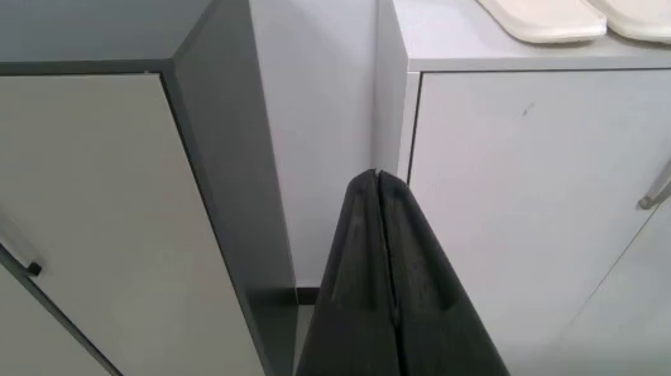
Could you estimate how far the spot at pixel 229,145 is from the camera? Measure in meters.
0.366 meters
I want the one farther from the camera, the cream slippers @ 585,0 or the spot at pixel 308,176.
the spot at pixel 308,176
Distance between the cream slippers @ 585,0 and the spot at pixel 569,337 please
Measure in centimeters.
34.9 centimeters
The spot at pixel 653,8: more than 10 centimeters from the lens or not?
yes
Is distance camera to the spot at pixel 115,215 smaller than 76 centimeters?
yes
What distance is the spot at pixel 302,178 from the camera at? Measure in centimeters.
57.8 centimeters
